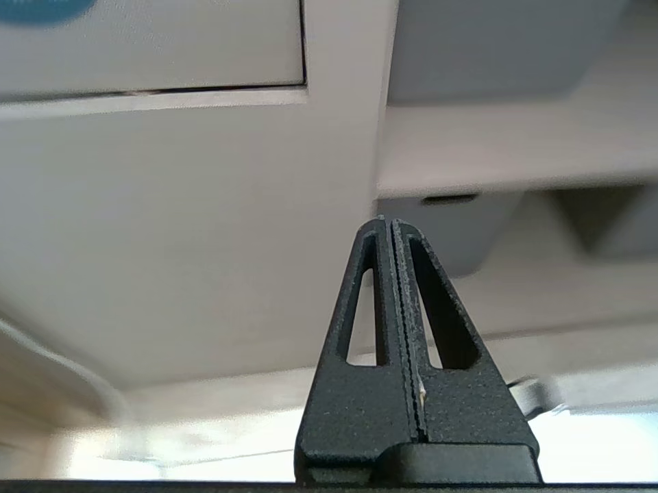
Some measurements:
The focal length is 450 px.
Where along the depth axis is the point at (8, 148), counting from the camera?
The point at (8, 148) sits about 0.319 m away.

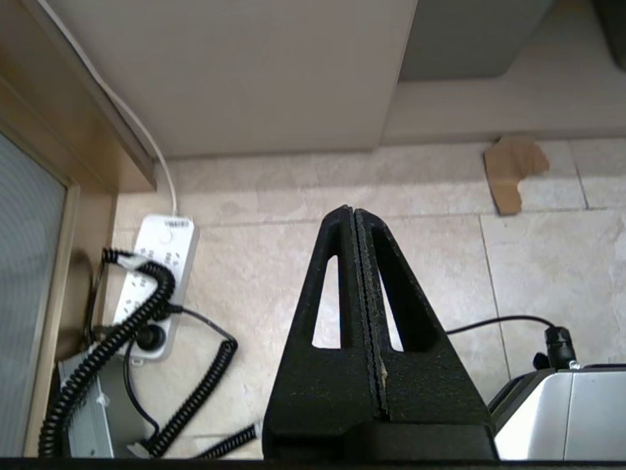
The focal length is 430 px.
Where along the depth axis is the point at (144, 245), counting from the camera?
The point at (144, 245) sits about 0.694 m away.

